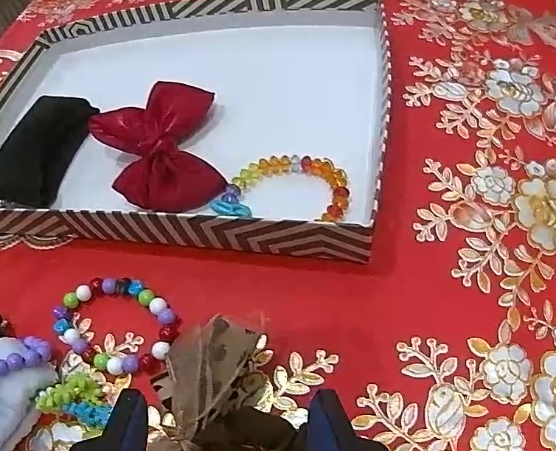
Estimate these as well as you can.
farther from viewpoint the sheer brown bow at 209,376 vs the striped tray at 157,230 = the striped tray
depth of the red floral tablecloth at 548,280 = 8.5 inches
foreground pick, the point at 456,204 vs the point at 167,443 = the point at 167,443
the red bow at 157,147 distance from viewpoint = 11.0 inches
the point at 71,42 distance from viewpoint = 16.0 inches
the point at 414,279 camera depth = 9.0 inches
